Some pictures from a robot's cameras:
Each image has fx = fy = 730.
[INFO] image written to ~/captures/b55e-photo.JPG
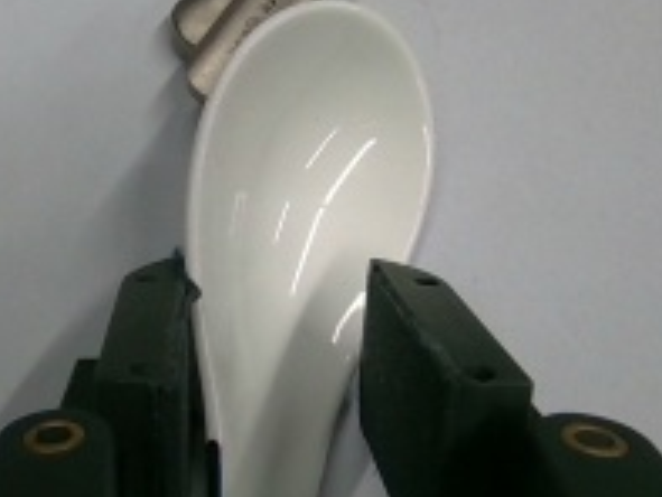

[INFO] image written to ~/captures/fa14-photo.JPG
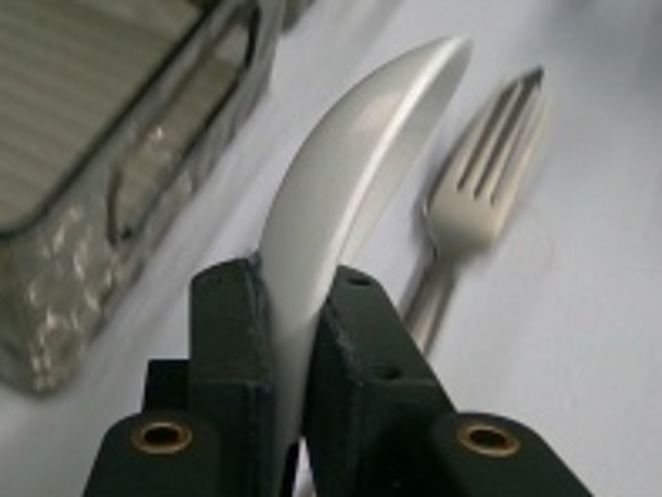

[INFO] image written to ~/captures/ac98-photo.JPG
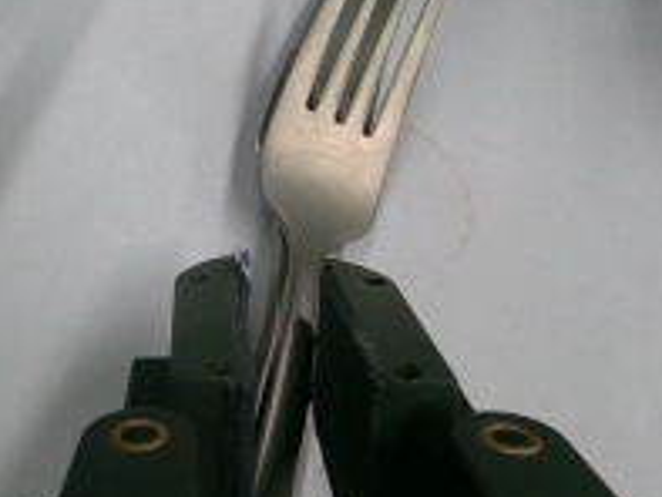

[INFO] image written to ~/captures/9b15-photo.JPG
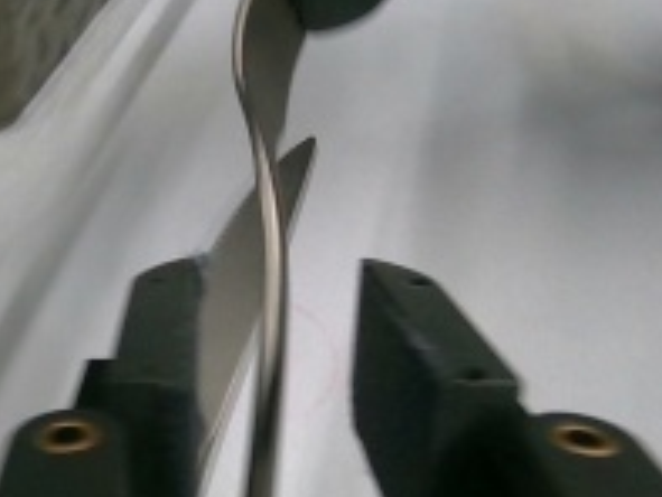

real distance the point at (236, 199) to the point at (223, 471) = 91 mm.
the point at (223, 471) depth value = 179 mm.
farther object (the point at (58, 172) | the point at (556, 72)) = The point at (556, 72).
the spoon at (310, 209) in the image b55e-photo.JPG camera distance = 105 mm.
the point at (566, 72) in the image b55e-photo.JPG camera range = 151 mm.
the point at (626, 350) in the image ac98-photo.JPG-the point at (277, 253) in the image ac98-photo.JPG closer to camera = The point at (277, 253) in the image ac98-photo.JPG.
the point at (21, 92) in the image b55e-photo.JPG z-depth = 124 mm.
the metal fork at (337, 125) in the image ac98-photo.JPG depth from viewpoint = 133 mm.
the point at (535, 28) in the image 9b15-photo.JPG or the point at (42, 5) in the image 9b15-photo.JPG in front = The point at (42, 5) in the image 9b15-photo.JPG.
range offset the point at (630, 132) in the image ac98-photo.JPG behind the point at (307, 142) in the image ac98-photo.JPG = 51 mm.
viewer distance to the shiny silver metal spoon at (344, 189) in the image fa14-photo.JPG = 102 mm.
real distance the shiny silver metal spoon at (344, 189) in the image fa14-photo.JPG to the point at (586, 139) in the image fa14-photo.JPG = 215 mm.
